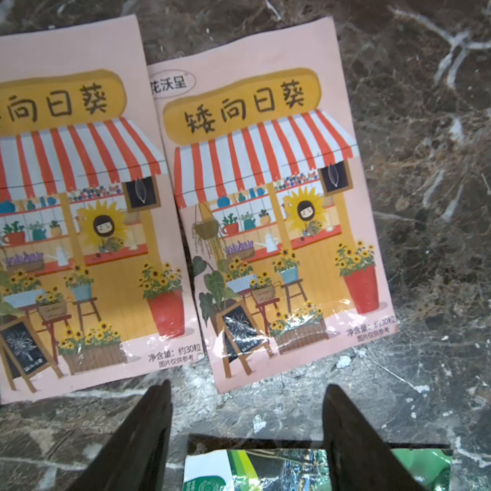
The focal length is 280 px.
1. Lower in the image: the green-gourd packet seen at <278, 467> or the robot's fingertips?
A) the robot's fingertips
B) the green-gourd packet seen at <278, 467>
B
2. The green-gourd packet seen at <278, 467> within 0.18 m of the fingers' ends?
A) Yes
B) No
A
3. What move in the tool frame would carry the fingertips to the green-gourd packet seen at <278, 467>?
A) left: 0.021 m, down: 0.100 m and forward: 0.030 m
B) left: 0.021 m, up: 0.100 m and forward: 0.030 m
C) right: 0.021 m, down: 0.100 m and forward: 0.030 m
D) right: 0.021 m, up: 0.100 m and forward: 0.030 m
C
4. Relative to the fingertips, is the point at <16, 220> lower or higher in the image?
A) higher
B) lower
A
